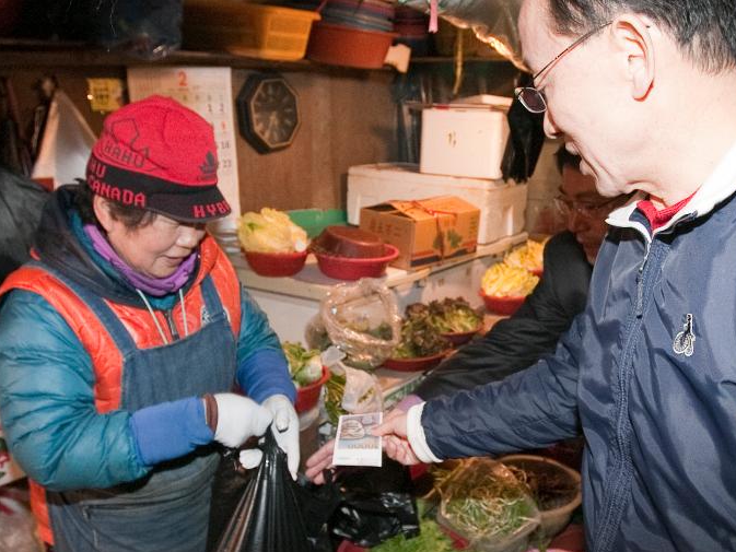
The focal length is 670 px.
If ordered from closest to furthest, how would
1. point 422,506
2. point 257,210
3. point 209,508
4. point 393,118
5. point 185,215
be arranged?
point 185,215, point 209,508, point 422,506, point 257,210, point 393,118

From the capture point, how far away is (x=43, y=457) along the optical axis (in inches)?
77.3

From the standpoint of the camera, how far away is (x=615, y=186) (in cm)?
137

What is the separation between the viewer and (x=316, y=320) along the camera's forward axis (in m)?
3.62

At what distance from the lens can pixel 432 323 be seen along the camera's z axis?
391 centimetres

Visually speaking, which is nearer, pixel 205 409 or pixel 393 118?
pixel 205 409

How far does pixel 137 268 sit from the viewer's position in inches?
86.2

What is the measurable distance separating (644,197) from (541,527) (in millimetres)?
2108

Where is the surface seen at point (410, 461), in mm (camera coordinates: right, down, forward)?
(141, 605, 2149)

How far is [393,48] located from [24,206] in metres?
2.78

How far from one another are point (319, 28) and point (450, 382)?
8.20 feet

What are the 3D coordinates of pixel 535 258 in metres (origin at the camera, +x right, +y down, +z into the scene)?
(1.23, -0.12, 4.83)

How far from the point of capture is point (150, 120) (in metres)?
2.10

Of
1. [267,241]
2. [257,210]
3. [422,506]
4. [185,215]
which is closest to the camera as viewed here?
[185,215]

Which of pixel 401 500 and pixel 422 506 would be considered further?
pixel 422 506

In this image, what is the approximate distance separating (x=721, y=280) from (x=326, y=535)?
5.44 feet

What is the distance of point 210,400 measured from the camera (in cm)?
223

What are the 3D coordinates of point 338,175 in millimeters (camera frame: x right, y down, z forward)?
(-214, -764, 5217)

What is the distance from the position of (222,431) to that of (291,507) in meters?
0.34

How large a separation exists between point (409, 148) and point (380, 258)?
2.24 meters

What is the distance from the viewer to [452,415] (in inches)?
80.7

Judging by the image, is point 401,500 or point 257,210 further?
point 257,210

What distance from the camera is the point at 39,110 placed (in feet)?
11.7
